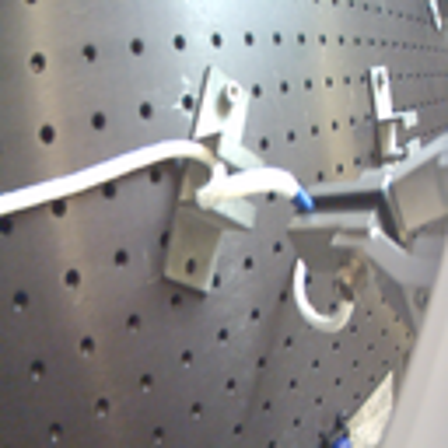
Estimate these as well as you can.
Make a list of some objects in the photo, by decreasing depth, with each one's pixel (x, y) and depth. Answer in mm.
1. metal clip bracket: [386, 124], 299 mm
2. metal clip bracket: [197, 232], 191 mm

